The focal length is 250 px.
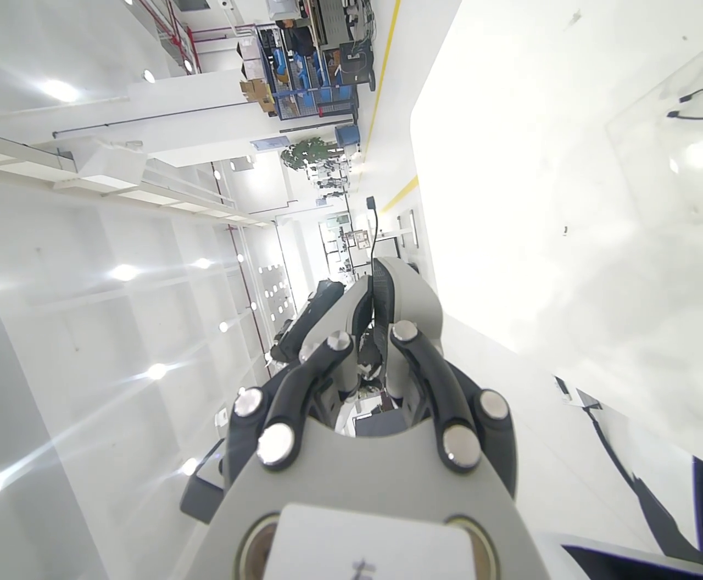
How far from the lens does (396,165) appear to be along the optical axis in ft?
10.716

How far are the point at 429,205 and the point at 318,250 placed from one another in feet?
21.546

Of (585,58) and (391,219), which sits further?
(391,219)

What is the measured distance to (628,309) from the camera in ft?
0.797

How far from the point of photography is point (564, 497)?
54.66 inches

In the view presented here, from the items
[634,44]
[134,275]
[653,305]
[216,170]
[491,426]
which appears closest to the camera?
[491,426]

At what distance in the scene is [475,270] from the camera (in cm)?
51.2

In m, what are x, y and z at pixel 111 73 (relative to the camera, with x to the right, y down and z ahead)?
(-4.492, -3.390, 4.186)

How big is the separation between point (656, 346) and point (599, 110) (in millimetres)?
225

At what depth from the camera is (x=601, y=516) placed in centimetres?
115.9

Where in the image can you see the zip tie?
(370, 204)

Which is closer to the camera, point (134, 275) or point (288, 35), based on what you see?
point (288, 35)

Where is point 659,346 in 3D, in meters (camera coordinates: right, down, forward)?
(0.262, 0.069, 0.223)

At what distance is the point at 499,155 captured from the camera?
37.1 centimetres

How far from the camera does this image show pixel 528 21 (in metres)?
0.278

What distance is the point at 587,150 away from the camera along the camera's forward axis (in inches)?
9.74

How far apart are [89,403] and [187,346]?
1556mm

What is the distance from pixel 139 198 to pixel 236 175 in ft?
7.959
